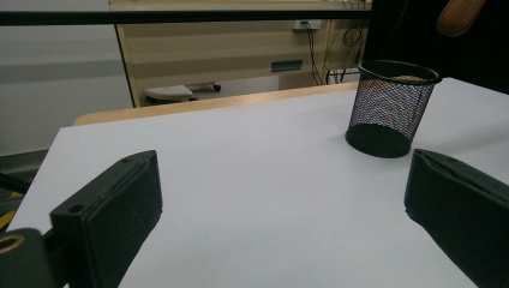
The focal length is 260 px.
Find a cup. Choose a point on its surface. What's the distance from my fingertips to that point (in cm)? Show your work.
Where the fingertips would meet: at (277, 161), depth ≈ 11.4 cm
Cup: at (396, 83), depth ≈ 27.6 cm
Ahead = object depth - fingertip depth = 27.6 - 11.4 = 16.2 cm
Right of the fingertips ≈ 14.1 cm
Down from the fingertips ≈ -7.2 cm
Total distance = √(ahead² + right² + down²) = √(16.2² + 14.1² + (-7.2)²) = 22.7 cm
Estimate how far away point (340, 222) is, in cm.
22.8
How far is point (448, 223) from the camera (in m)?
0.073
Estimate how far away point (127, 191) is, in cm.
7.1
